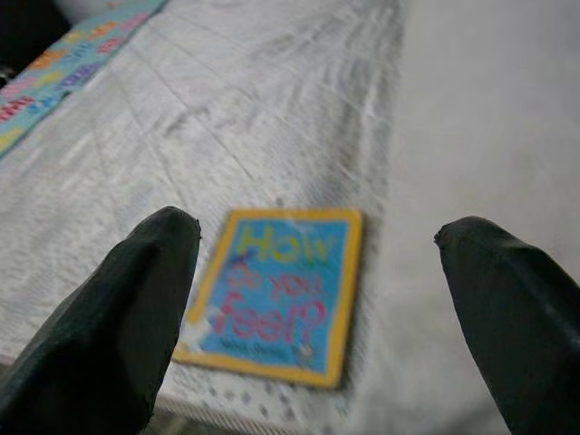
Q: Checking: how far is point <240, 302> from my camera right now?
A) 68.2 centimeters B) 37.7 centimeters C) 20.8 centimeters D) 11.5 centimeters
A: B
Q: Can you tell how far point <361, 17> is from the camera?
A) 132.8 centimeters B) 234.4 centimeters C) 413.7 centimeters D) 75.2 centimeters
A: D
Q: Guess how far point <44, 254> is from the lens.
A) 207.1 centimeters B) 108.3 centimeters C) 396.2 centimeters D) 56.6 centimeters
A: D
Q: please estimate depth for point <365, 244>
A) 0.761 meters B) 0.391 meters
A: B
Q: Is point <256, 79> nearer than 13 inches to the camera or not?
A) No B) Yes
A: A
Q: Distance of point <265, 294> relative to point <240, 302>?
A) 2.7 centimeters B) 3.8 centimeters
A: A
